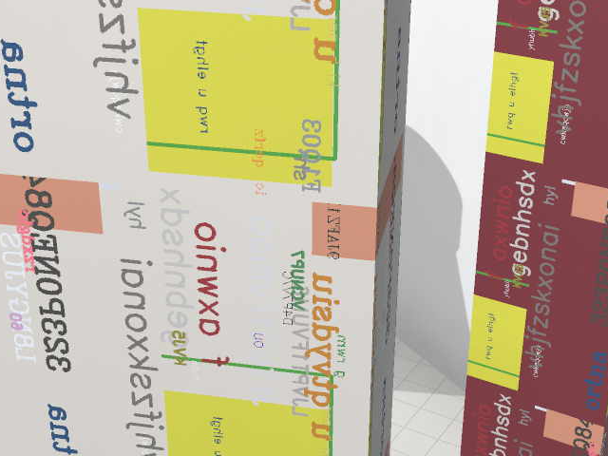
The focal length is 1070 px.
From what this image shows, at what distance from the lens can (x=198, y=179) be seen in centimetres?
26.9

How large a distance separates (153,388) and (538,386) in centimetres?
10.6

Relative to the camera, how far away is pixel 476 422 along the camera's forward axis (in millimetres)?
285

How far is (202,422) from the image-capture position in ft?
0.993

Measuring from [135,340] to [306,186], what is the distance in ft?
0.229

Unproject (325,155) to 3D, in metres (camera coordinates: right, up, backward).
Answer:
(0.005, 0.018, -0.259)

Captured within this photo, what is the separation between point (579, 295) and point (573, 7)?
6.9 centimetres

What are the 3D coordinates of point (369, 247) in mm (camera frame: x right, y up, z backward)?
(16, -5, -267)

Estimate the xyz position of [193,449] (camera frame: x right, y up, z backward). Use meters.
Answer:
(-0.032, -0.064, -0.308)

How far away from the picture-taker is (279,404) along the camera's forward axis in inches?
11.59

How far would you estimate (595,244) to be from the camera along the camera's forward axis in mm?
247

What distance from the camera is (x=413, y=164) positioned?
1.356 feet

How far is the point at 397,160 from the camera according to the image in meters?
0.300

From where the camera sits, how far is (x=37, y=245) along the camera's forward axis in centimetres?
28.7

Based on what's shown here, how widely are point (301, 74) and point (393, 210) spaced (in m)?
0.066

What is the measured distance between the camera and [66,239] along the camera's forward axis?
0.934 feet

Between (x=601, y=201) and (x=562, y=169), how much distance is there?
0.011m
